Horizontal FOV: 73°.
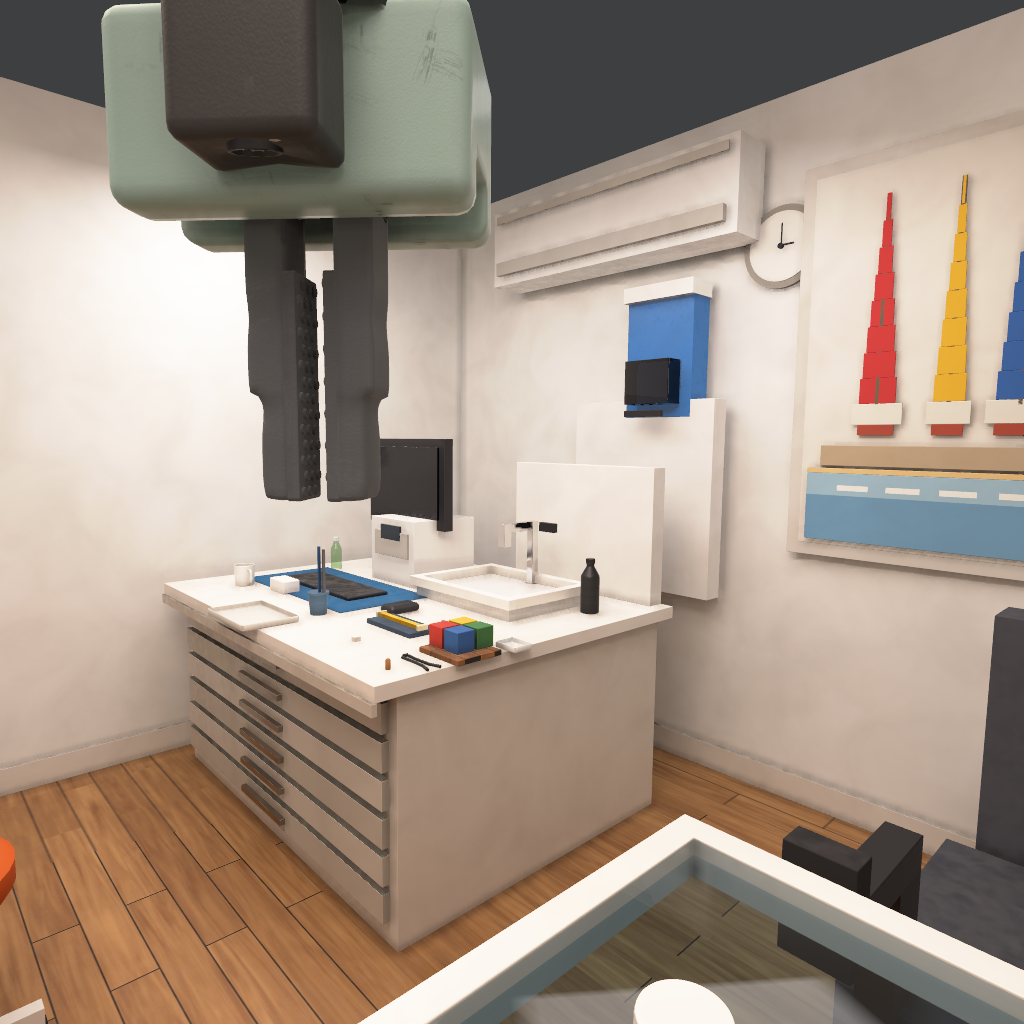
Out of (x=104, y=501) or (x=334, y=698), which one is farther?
(x=104, y=501)

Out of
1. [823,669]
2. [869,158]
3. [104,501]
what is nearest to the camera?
[869,158]

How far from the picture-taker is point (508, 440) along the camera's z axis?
4.233m

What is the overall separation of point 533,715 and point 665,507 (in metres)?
1.266

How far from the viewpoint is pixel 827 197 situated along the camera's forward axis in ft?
8.911

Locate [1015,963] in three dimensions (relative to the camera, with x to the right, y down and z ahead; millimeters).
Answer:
(902, 809, 1235)

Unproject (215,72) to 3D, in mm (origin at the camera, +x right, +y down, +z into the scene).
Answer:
(-59, -88, 138)

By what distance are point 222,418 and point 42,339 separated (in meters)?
0.814

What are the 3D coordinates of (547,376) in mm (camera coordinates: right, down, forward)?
(204, -779, 3961)

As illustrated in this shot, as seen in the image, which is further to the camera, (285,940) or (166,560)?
(166,560)

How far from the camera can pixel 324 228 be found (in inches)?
7.60

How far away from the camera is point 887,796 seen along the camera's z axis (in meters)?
2.746

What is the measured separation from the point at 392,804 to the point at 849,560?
78.55 inches

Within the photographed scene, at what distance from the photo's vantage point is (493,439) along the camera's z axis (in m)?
4.334

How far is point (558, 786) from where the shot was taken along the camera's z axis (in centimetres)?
254.7

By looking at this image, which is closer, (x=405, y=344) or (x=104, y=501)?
(x=104, y=501)

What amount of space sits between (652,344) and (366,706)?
2139 mm

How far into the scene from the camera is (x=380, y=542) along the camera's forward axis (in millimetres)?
3350

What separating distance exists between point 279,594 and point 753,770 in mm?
2279

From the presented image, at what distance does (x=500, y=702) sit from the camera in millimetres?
2307

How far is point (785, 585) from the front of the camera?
3000 mm

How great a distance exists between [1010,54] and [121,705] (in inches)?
174.02

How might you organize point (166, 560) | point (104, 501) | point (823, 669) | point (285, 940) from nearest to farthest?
point (285, 940) < point (823, 669) < point (104, 501) < point (166, 560)
